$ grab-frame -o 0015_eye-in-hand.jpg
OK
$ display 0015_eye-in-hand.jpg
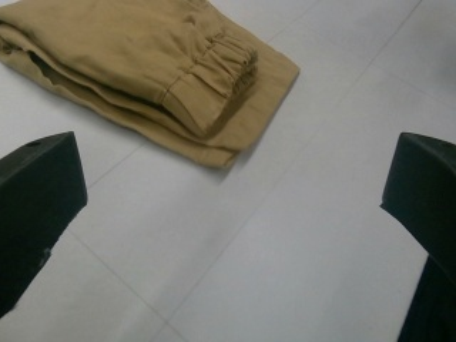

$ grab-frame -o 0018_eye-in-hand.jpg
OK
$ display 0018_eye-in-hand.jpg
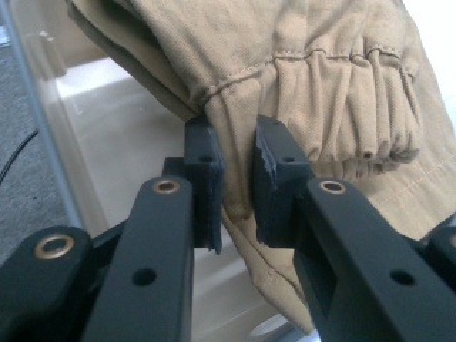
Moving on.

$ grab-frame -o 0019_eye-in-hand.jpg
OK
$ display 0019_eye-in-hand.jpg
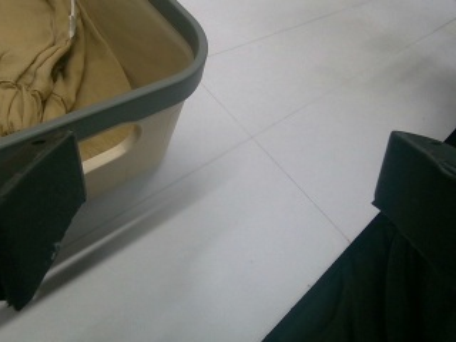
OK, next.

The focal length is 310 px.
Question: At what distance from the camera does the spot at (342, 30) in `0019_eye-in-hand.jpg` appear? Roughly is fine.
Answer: From the look of it, the spot at (342, 30) in `0019_eye-in-hand.jpg` is 391 mm from the camera.

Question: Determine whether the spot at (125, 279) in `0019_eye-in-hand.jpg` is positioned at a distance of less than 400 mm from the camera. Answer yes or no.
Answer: yes

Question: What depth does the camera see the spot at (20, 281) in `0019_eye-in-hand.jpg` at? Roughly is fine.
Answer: The spot at (20, 281) in `0019_eye-in-hand.jpg` lies at roughly 62 mm from the camera.

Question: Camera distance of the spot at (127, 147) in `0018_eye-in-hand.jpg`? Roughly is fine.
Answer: Looking through the camera, the spot at (127, 147) in `0018_eye-in-hand.jpg` is about 239 mm away.

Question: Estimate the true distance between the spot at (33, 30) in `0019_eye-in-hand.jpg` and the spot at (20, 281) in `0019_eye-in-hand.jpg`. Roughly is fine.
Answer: Between the spot at (33, 30) in `0019_eye-in-hand.jpg` and the spot at (20, 281) in `0019_eye-in-hand.jpg`, the distance is 225 mm.

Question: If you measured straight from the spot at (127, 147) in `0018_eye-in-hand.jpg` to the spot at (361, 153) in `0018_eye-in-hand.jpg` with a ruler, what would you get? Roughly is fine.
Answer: The distance of the spot at (127, 147) in `0018_eye-in-hand.jpg` from the spot at (361, 153) in `0018_eye-in-hand.jpg` is about 172 mm.

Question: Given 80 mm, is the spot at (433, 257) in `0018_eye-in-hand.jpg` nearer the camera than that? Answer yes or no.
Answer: yes

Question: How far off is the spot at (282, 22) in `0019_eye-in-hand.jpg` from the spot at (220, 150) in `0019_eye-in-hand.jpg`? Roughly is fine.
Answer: The segment joining the spot at (220, 150) in `0019_eye-in-hand.jpg` and the spot at (282, 22) in `0019_eye-in-hand.jpg` has a length of 214 mm.

